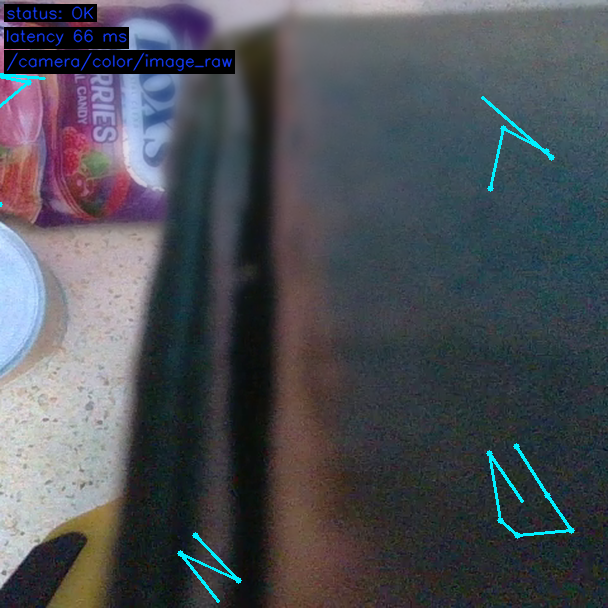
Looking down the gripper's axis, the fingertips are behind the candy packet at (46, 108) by 19.0 centimetres.
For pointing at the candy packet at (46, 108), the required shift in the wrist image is up.
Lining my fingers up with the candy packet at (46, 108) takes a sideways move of 10.5 centimetres to the left.
